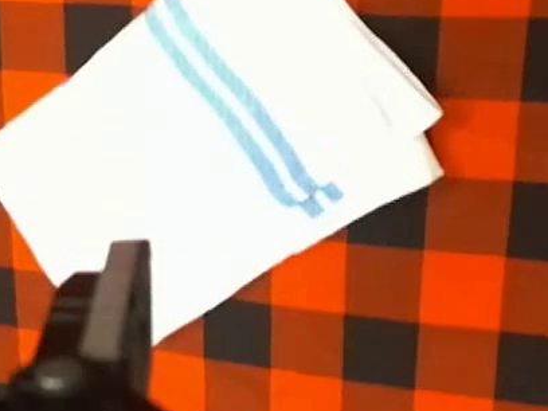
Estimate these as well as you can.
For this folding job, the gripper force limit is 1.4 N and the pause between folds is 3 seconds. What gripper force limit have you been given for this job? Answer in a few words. 1.4 N
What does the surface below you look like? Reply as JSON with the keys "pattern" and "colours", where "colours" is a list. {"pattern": "checked", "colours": ["orange-red", "black"]}
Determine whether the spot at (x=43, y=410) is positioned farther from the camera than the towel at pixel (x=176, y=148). No
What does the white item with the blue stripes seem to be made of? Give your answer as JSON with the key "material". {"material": "fabric"}
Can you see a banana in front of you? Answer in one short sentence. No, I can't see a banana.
